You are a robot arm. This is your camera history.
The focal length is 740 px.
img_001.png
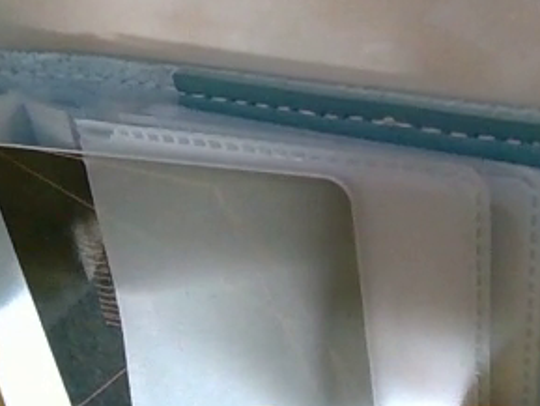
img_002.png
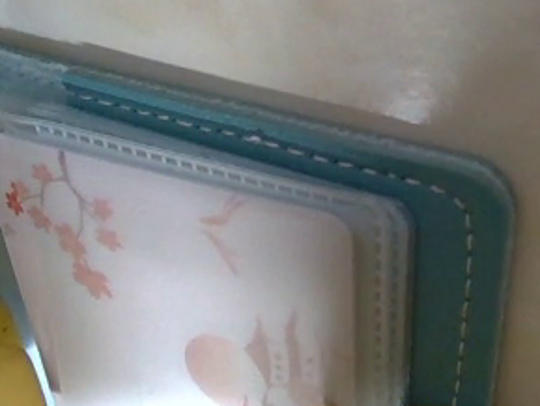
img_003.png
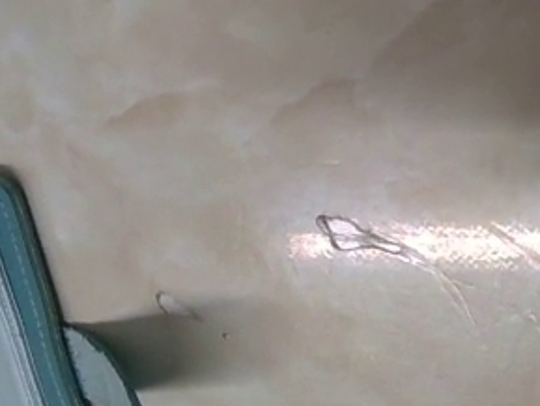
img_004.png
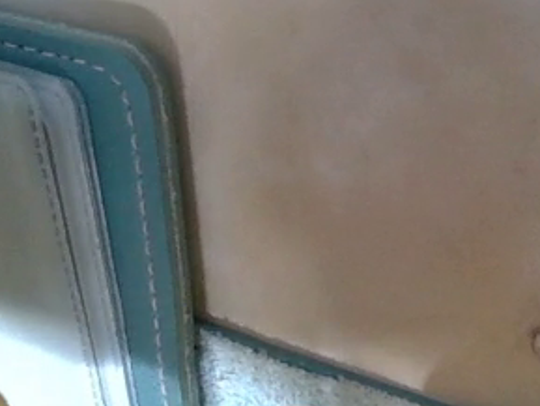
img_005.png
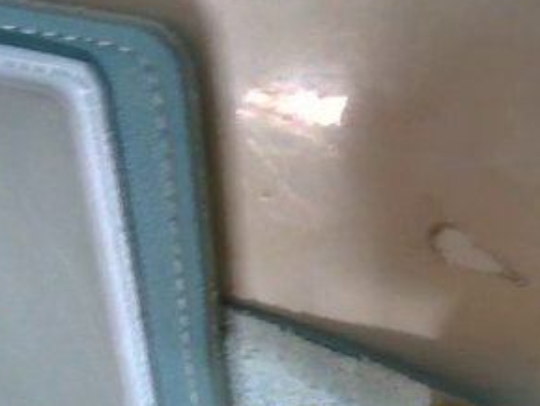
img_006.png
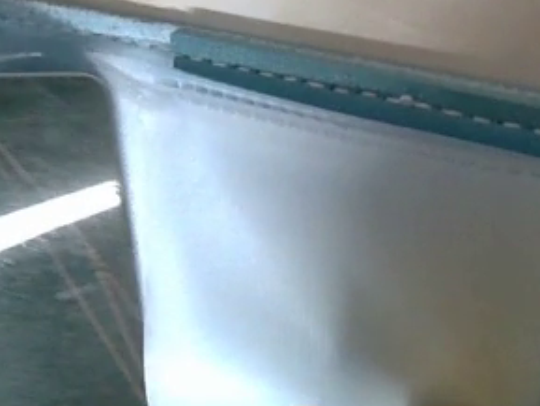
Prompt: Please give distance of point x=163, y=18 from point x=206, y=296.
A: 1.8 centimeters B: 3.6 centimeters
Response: B

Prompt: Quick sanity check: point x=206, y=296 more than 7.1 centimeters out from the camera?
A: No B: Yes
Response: B

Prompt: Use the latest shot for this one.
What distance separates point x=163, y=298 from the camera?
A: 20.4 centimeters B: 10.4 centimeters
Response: B

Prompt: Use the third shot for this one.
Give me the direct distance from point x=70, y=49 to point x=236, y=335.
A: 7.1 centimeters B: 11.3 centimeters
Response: A

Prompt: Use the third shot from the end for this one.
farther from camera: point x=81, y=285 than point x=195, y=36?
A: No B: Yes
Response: B

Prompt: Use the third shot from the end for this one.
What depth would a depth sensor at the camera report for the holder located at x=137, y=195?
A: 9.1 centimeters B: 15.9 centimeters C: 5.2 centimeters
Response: A

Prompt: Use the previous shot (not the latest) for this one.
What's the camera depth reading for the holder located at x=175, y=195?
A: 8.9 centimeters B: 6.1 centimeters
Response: A

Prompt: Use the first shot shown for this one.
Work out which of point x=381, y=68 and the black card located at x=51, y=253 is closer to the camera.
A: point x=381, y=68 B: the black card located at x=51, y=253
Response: A

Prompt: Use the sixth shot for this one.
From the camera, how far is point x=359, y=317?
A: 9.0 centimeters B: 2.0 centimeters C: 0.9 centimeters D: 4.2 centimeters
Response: A

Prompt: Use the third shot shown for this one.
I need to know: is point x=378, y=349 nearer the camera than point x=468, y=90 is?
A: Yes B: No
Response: B

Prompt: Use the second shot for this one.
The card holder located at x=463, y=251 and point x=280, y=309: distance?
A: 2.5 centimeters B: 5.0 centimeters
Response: A

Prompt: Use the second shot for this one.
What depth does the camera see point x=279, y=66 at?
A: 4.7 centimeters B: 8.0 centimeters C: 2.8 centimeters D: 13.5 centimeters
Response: B

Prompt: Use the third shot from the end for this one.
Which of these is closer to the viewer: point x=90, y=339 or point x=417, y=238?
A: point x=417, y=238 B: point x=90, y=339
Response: A

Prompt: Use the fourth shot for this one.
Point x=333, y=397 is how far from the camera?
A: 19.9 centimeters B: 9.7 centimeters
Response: B

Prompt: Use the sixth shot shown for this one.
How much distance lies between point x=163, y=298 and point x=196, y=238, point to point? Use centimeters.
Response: 1.2 centimeters

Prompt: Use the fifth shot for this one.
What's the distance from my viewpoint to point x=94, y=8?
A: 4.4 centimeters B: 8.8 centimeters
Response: B

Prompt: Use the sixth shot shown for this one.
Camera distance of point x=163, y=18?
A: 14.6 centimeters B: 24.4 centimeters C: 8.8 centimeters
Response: C

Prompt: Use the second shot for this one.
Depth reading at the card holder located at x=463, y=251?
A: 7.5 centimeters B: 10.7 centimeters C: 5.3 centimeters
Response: A

